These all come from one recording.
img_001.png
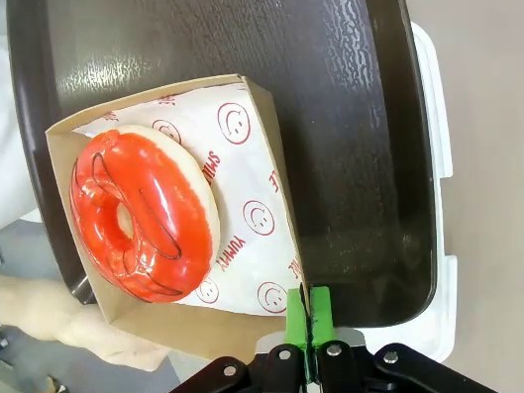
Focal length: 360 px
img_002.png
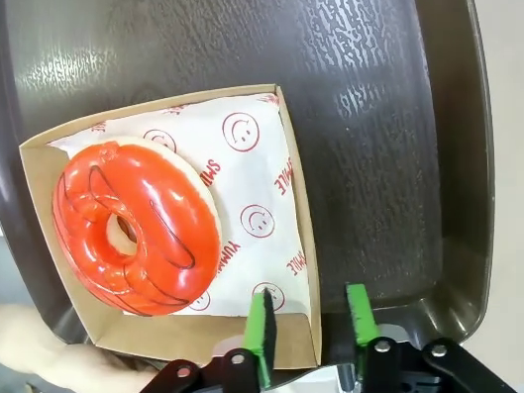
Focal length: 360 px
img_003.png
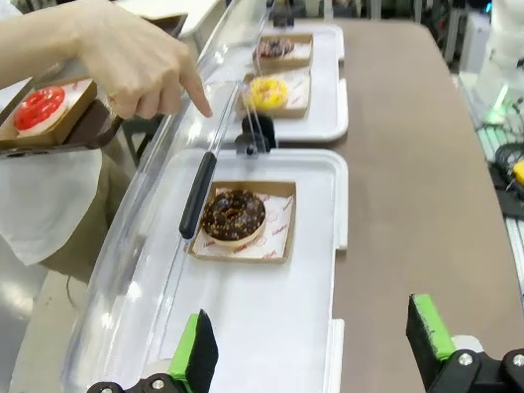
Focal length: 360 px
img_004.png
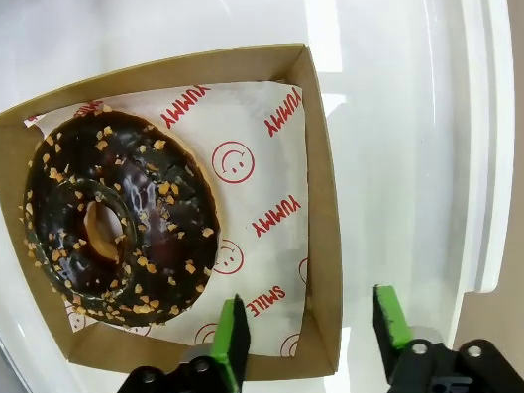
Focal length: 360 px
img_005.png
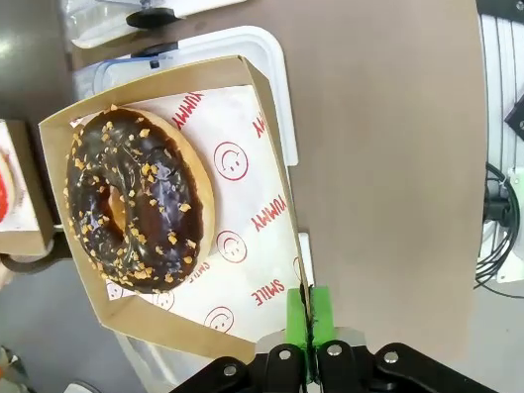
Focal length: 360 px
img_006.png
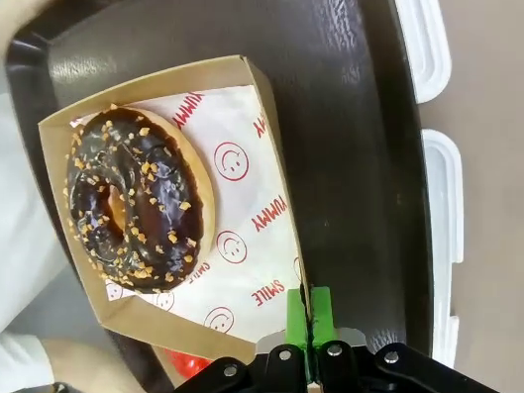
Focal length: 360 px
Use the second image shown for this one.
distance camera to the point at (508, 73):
30.5 cm
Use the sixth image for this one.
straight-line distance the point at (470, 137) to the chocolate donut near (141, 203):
39.2 cm
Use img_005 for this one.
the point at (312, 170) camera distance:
47.4 cm
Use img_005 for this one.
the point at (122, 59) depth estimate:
44.3 cm
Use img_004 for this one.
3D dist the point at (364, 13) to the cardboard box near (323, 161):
6.1 cm
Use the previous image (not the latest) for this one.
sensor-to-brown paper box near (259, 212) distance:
14.8 cm
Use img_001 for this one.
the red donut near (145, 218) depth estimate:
14.9 cm
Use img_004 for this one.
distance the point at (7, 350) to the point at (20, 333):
2.9 cm
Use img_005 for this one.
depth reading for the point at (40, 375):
276.0 cm
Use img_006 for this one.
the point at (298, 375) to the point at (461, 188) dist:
37.1 cm
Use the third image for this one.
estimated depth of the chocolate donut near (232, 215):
50.7 cm
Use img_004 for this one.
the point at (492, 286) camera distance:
13.0 cm
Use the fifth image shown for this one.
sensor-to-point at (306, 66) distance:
42.5 cm
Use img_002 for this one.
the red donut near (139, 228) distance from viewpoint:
15.1 cm
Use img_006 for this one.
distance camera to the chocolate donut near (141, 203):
14.4 cm
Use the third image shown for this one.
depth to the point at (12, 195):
48.9 cm
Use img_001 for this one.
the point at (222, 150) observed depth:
15.3 cm
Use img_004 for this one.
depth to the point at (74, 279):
13.4 cm
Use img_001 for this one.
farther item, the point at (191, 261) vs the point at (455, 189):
The point at (455, 189)
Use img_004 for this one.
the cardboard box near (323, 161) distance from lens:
12.5 cm
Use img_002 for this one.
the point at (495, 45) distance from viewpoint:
29.9 cm
